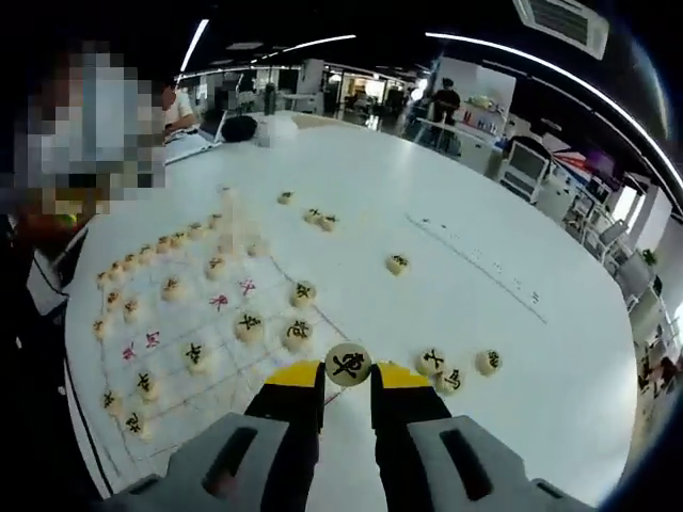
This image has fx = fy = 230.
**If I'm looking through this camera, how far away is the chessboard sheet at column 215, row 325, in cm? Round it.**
The depth is 18 cm.

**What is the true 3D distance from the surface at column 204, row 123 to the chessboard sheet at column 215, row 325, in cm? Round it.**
Looks like 91 cm.

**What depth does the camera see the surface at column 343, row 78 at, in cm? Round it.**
I'd say 419 cm.

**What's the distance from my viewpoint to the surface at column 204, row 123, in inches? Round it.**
Roughly 26 in.

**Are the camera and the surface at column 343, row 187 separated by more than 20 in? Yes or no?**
no

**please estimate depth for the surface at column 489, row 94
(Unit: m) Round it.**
2.35 m.

